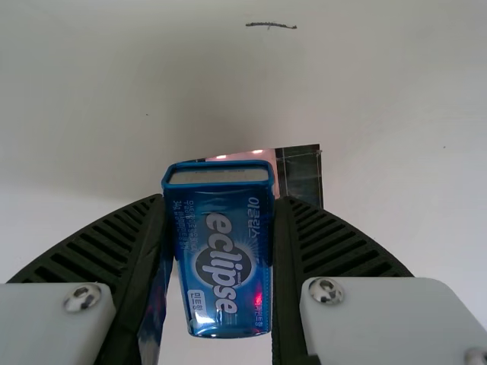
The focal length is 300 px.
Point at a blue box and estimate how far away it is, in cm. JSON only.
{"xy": [218, 201], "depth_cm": 10.8}
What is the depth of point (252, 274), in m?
0.118
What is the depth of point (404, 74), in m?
0.139
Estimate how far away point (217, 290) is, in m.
0.120
